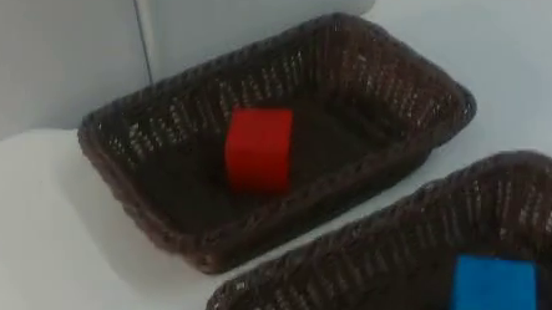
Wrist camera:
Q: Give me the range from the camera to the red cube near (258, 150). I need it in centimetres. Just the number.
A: 59.5
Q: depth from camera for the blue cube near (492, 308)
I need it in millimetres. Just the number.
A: 486
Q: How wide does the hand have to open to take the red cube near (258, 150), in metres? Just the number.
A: 0.051
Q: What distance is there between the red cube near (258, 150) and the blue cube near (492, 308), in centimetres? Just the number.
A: 21.5
